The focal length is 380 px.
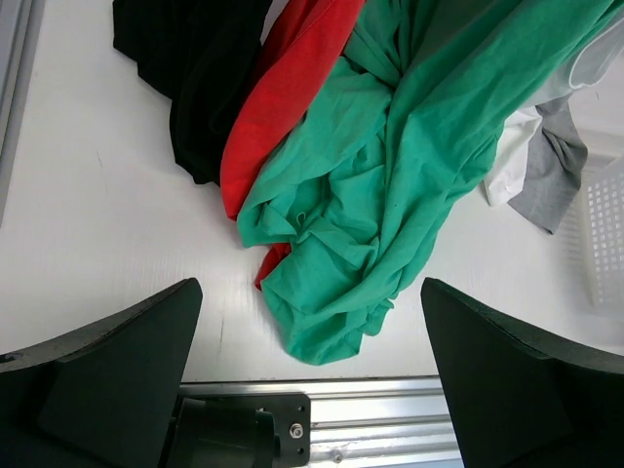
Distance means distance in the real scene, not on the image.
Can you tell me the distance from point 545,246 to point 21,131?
632mm

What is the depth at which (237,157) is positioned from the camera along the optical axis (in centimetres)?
32.8

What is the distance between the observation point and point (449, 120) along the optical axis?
1.098 ft

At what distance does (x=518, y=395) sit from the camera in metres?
0.080

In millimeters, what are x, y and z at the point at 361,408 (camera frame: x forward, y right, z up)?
(417, 52, -184)

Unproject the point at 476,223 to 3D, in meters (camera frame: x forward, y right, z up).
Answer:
(0.493, 0.210, 0.021)

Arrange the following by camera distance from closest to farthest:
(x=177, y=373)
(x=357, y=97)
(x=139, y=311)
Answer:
1. (x=139, y=311)
2. (x=177, y=373)
3. (x=357, y=97)

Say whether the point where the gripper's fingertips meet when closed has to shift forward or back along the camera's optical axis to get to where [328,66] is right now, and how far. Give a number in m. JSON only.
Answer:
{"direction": "forward", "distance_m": 0.109}

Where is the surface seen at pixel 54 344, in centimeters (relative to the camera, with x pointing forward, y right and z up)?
(8.3, -5.7, -2.3)

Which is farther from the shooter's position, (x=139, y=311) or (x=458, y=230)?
(x=458, y=230)

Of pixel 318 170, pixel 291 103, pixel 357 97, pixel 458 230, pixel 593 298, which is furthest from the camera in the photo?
pixel 593 298

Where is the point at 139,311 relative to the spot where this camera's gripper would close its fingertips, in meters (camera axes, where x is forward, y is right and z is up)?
(-0.045, -0.046, -0.003)

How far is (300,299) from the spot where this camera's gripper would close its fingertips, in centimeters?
21.6

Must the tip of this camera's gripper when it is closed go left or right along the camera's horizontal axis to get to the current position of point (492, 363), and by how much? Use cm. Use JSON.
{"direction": "right", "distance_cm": 4.5}

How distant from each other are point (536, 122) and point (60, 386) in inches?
21.60

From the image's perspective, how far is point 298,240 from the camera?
36.1 cm

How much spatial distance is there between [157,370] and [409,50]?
1.312ft

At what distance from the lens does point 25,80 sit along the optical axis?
0.376 meters

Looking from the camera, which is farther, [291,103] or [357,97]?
[357,97]

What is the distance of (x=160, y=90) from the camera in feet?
1.339

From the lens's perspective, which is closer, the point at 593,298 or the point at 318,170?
the point at 318,170

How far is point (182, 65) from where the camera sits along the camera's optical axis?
0.395 metres

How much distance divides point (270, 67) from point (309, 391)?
31.4cm

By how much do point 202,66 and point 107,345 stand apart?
264mm

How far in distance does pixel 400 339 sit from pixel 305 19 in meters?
0.343

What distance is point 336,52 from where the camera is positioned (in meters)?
0.247

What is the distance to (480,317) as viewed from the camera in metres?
0.100
